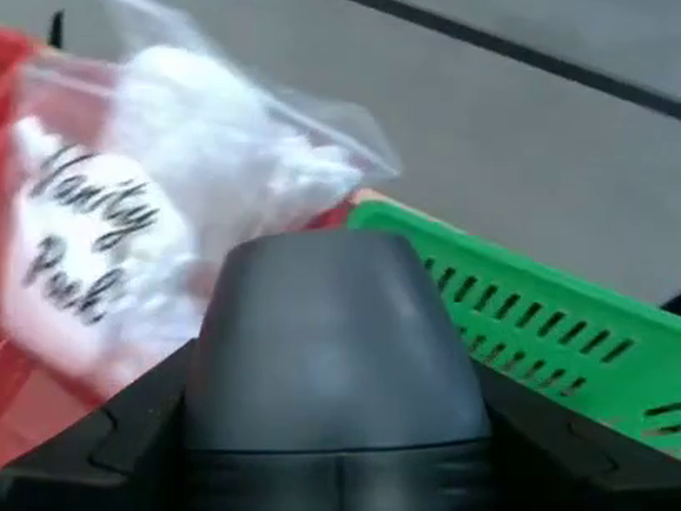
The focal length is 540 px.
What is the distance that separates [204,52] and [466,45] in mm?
1647

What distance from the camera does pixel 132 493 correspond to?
0.186 ft

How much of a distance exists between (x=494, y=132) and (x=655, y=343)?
1397 millimetres

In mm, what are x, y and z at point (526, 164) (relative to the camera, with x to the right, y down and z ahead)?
(460, -227, 1447)

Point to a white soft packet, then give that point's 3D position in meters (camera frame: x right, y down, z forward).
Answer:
(126, 219), at (-0.058, -0.010, 0.140)

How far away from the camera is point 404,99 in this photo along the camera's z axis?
150.9 cm

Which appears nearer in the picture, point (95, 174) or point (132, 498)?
point (132, 498)

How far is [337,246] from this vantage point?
83 mm

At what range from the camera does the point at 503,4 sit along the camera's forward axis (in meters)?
1.797

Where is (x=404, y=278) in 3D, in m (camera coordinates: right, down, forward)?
(0.009, 0.003, 0.083)

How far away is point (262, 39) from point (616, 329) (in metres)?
1.551

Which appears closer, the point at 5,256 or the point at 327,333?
the point at 327,333

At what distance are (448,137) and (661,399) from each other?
134.3 cm

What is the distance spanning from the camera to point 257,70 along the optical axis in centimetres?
148.5

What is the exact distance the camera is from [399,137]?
1.432 metres

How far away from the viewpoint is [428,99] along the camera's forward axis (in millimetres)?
1522

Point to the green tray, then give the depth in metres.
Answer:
(568, 329), 0.180 metres

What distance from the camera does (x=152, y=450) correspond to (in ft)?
0.207

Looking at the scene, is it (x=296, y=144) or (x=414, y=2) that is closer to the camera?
(x=296, y=144)
